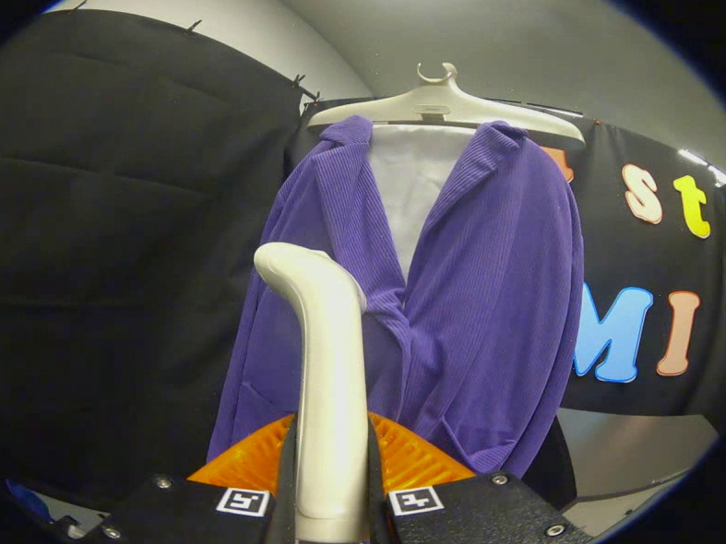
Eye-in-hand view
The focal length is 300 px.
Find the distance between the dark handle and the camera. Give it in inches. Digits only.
Not found

How far away from the viewer does the surface at <457, 482> sit (inches)? Digits only.
2.6

Which is closer to the camera if you compare the surface at <72, 256> and the surface at <589, 281>?
surface at <72, 256>

Point to the cream plastic garment steamer, then give the depth in inches.
<328, 384>, 4.5 inches

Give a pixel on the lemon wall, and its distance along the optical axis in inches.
Can't see any lemon wall

